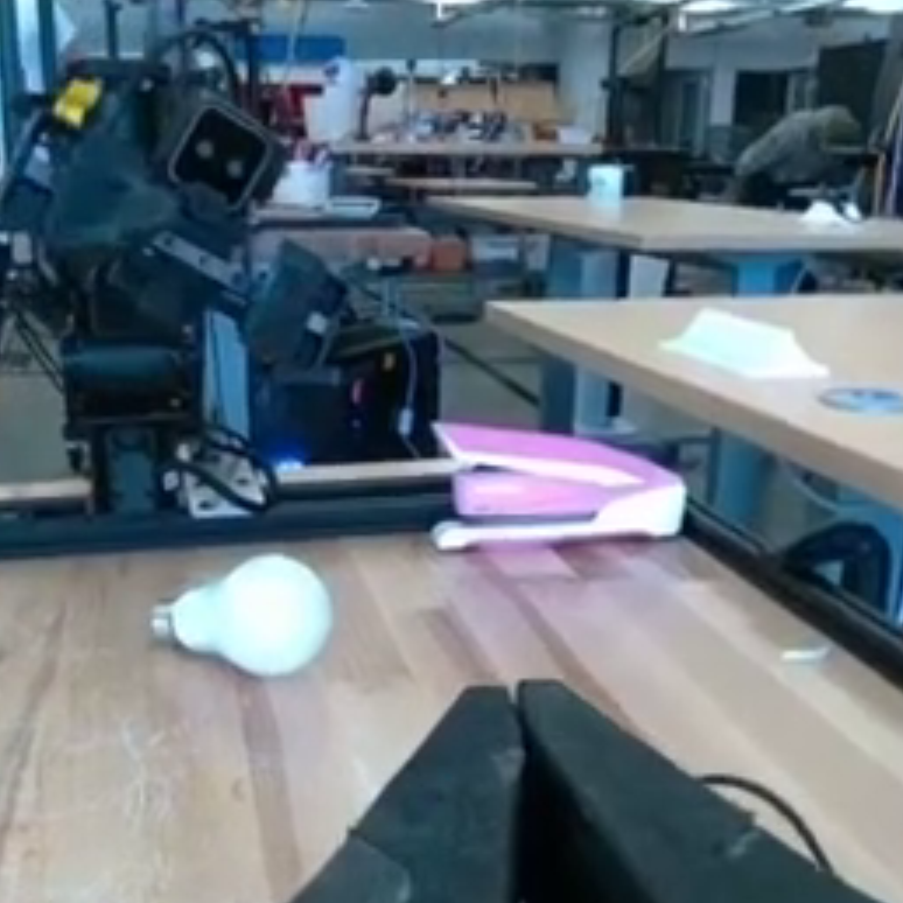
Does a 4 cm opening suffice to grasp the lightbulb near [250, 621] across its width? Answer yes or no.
no
